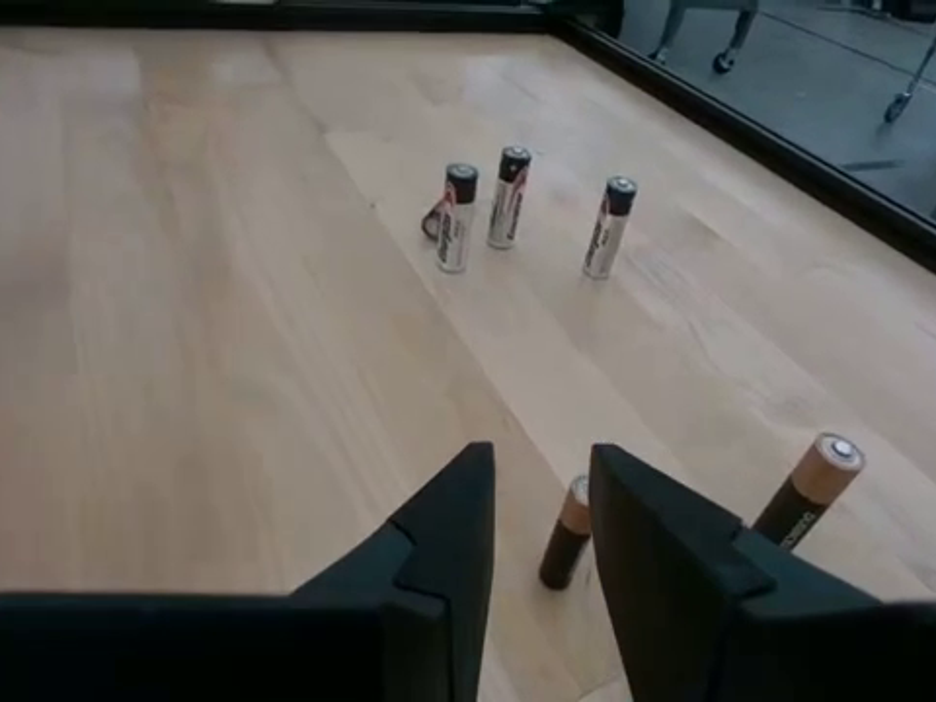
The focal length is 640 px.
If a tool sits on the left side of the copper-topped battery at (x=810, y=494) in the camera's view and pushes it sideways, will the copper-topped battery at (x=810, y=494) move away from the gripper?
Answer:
yes
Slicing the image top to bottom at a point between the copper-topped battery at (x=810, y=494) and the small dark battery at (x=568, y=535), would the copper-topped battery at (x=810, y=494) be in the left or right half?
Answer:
right
